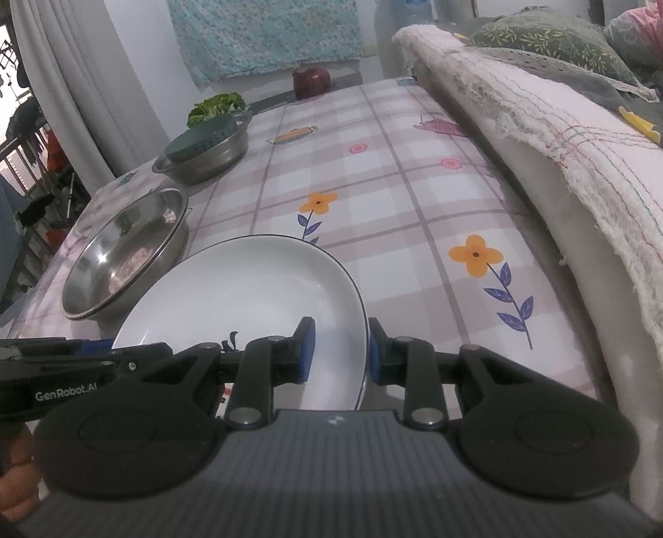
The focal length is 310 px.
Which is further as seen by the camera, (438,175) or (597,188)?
(438,175)

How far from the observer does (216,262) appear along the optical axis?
0.198 metres

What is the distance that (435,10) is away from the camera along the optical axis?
144.4cm

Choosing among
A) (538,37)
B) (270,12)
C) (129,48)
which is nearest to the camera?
(538,37)

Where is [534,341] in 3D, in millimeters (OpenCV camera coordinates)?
(108, 50, 138)

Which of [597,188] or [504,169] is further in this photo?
[504,169]

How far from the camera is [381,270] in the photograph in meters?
0.203

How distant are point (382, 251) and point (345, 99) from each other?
0.380m

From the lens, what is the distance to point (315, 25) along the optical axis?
1643mm

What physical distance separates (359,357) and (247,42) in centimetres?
223.1

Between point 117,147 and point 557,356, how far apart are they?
2.013m

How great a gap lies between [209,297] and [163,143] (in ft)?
6.129

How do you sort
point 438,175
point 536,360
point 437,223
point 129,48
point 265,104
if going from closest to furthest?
1. point 536,360
2. point 437,223
3. point 438,175
4. point 265,104
5. point 129,48

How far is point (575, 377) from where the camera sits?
0.117 meters

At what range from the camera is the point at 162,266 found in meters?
0.247

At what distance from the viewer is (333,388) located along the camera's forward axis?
0.131m

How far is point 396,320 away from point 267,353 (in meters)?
0.105

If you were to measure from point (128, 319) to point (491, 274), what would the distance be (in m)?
0.243

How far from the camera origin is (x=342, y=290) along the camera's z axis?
15.2 centimetres

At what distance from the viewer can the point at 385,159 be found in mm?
301

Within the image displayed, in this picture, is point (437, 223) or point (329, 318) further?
point (437, 223)

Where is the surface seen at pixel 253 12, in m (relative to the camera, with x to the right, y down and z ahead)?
(-0.552, -1.584, 1.553)

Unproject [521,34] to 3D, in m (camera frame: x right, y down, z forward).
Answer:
(0.276, -0.323, 0.313)
